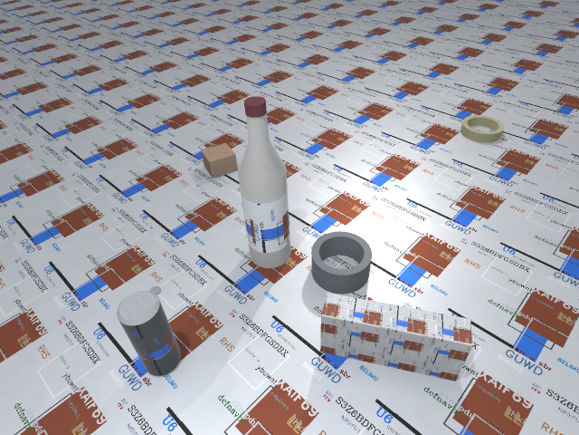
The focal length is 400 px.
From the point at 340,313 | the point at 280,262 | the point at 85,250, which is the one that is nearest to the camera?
the point at 340,313

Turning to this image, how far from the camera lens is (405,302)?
659 mm

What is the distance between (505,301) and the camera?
653 mm

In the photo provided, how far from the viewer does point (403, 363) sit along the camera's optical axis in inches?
22.13

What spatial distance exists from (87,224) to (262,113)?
49.9 centimetres

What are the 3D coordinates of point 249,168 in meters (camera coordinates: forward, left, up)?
(0.600, 0.060, 0.073)

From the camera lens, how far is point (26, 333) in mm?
644

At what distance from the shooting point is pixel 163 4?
7.062 feet

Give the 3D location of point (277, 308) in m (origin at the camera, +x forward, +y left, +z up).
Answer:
(0.660, 0.020, -0.148)

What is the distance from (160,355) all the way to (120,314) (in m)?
0.088

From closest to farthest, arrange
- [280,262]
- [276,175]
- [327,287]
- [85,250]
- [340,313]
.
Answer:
[340,313] < [276,175] < [327,287] < [280,262] < [85,250]

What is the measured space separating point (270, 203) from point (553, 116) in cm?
91.1

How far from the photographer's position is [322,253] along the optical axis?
71.8 cm

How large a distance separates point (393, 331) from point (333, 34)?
1.466m

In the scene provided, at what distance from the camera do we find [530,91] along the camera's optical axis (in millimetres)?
1214

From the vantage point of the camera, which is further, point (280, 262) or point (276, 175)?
point (280, 262)

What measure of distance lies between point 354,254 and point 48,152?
0.852 metres

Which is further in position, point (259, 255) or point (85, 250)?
point (85, 250)

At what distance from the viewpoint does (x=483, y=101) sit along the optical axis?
1178 millimetres

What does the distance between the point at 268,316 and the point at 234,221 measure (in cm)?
24.4

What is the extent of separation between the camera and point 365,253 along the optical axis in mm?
679

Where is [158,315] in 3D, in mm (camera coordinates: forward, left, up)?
(513, 166, -124)
